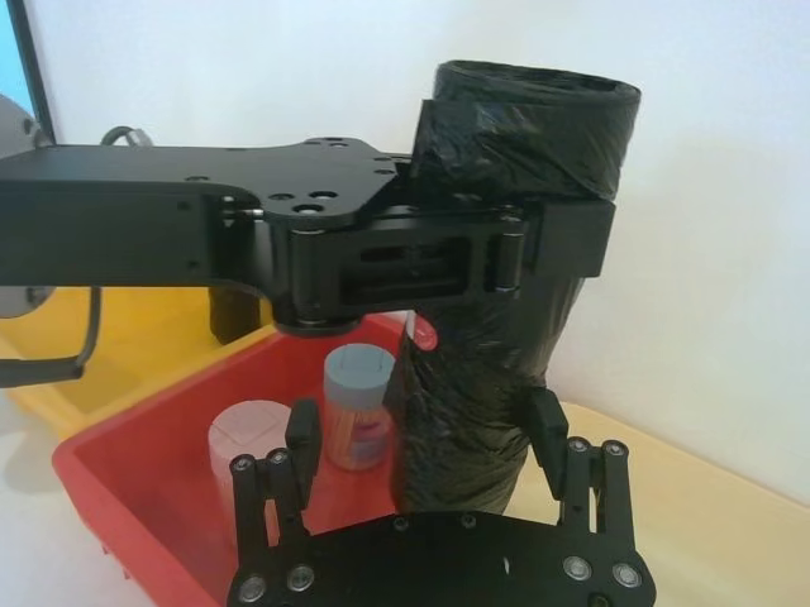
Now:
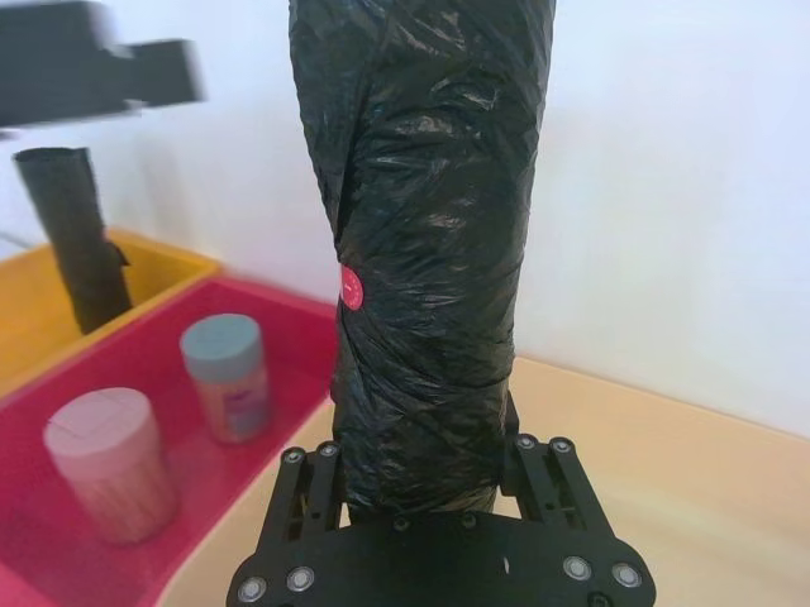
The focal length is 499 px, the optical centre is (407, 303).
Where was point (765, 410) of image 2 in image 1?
out of view
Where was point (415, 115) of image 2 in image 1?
moved
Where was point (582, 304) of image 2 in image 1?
[736, 398]
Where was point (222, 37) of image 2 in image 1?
[406, 87]
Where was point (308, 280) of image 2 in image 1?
hidden
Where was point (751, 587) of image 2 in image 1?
out of view
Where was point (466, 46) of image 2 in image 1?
moved
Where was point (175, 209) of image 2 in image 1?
hidden
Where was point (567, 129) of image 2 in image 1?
[758, 225]
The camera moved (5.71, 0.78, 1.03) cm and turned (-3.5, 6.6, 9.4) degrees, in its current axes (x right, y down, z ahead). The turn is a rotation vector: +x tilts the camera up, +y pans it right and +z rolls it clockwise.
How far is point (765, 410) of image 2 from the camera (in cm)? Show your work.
Same point in image 1: out of view, so can't triangulate
Depth by eye ~ 27.6 cm
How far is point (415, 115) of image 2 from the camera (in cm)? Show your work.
Same point in image 1: it moved, so can't triangulate
Depth by eye ~ 8.4 cm
